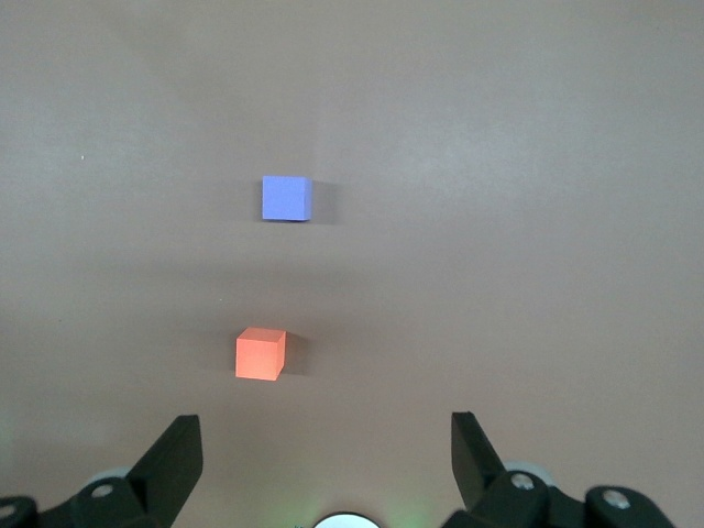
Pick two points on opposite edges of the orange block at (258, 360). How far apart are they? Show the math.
Real size: about 7.8 cm
Endpoints: (257, 379), (262, 328)
Size in the image = sqrt((262 - 257)^2 + (379 - 328)^2) = 51 px
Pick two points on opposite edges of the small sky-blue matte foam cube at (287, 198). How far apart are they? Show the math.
Real size: about 6.1 cm
Endpoints: (287, 176), (287, 220)
Size in the image = 220 - 176 = 44 px
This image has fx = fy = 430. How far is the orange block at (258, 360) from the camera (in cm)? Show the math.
Depth = focal length * real size / size in the image = 430 * 7.8 / 51 = 65.8 cm
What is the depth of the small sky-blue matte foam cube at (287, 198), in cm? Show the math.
Depth = focal length * real size / size in the image = 430 * 6.1 / 44 = 59.6 cm
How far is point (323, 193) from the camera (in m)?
0.649
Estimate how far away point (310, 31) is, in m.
0.614
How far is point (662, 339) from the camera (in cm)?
64.3
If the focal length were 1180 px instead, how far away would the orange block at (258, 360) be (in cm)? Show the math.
Depth = focal length * real size / size in the image = 1180 * 7.8 / 51 = 180.5 cm
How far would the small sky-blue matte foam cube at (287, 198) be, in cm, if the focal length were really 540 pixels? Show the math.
Depth = focal length * real size / size in the image = 540 * 6.1 / 44 = 74.9 cm
